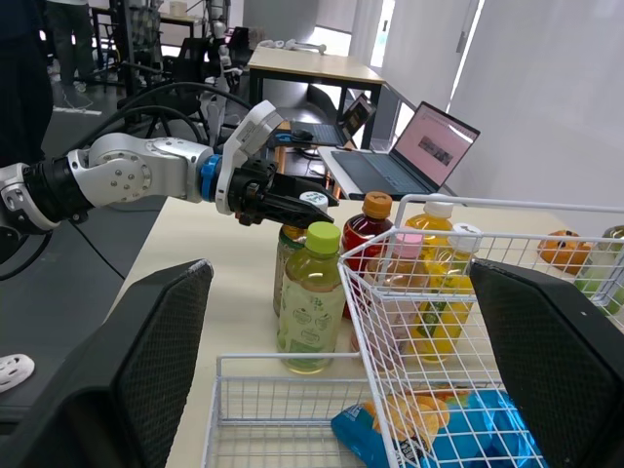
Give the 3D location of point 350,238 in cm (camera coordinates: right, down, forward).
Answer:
(4.0, 0.3, 41.0)

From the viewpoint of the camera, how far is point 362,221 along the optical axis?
41.0 cm

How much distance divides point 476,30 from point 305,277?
1.281m

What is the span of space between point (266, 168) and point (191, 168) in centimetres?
7.2

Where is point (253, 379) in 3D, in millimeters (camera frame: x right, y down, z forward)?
(-48, 116, 308)

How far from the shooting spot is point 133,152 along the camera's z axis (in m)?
0.351

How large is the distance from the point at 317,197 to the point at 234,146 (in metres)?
0.097

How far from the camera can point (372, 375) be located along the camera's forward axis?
0.584 ft

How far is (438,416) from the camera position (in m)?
0.257

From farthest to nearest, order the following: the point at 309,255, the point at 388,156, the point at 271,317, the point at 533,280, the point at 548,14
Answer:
the point at 388,156 > the point at 548,14 > the point at 271,317 > the point at 309,255 > the point at 533,280

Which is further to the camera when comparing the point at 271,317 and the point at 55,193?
the point at 271,317

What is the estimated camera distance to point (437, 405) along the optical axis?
265 mm

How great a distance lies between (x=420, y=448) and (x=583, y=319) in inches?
7.78

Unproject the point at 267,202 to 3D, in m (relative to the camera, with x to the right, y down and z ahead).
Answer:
(-0.045, -0.033, 0.374)

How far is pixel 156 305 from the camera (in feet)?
0.227

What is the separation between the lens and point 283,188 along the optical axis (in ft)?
1.346

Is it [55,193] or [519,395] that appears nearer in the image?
[519,395]

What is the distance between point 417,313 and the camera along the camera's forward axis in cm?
36.2

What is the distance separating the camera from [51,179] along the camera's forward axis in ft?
1.115

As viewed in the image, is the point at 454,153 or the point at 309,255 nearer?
the point at 309,255

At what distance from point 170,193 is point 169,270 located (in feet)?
1.049

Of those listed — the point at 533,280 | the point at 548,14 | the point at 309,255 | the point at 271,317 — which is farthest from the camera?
the point at 548,14

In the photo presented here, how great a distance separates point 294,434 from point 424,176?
37.24 inches
